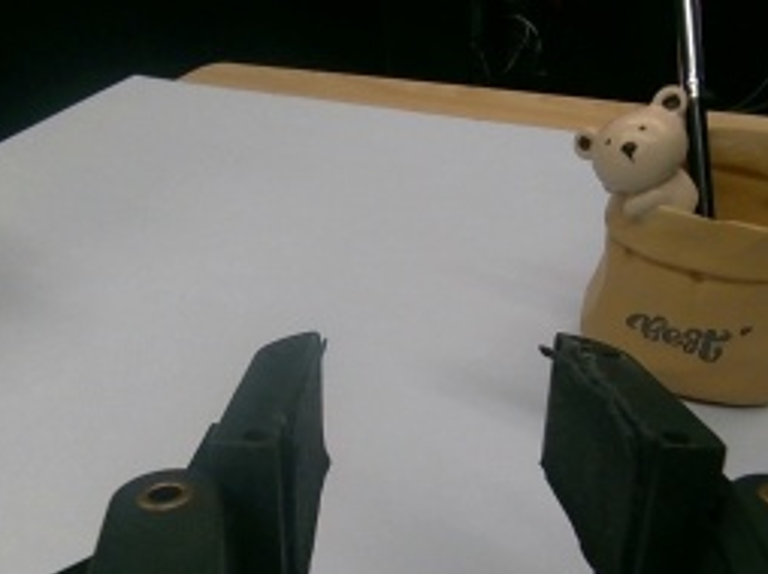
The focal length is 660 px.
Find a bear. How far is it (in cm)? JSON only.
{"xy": [633, 149], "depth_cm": 19.6}
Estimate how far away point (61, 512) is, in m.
0.26
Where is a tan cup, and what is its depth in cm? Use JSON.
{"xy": [712, 288], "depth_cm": 20.7}
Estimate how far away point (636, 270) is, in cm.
22.1
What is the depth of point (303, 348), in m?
0.10
